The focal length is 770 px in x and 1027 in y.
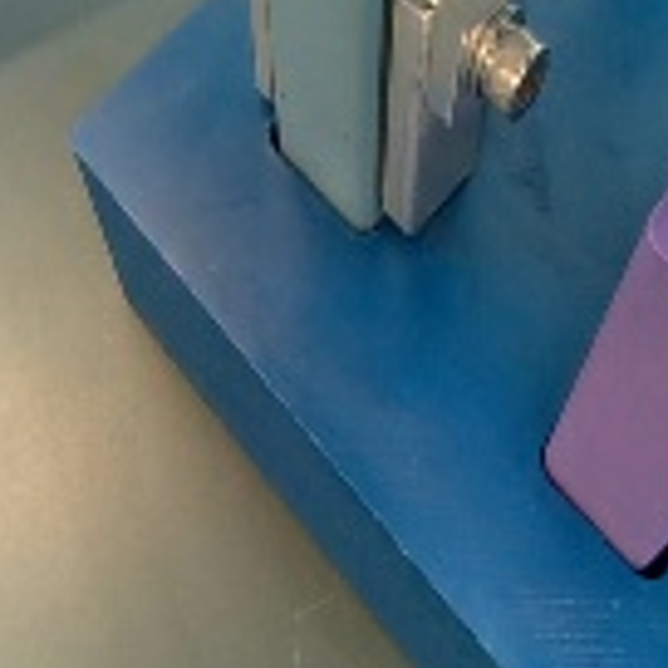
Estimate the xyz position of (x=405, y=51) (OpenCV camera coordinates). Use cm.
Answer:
(1.1, -3.2, 11.5)

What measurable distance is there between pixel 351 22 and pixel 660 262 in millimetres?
55

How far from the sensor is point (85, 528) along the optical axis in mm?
175

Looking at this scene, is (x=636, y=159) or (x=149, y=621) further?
(x=149, y=621)

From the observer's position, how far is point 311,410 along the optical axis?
0.131m

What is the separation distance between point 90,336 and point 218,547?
0.175 feet

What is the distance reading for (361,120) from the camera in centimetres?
12.8

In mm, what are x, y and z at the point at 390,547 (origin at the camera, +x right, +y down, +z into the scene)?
(9, 26, 127)

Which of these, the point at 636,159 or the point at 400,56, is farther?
the point at 636,159

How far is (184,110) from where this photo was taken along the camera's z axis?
156 millimetres

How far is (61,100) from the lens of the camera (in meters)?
0.220

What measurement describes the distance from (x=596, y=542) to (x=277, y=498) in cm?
7.7

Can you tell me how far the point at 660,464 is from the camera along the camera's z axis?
0.329ft

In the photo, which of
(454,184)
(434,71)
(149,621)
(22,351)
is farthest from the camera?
(22,351)

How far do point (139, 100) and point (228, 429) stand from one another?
60 mm

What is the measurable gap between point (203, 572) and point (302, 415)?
0.180 ft

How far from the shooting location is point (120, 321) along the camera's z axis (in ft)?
0.636

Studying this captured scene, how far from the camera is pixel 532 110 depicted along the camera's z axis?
6.00 inches

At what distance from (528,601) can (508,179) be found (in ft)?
0.196

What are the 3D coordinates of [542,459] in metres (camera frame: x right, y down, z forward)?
(0.034, 0.015, 0.126)

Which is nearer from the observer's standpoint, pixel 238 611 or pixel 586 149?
pixel 586 149

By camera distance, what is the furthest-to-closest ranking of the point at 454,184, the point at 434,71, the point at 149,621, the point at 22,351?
the point at 22,351 > the point at 149,621 > the point at 454,184 > the point at 434,71

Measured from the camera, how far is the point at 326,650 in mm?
166
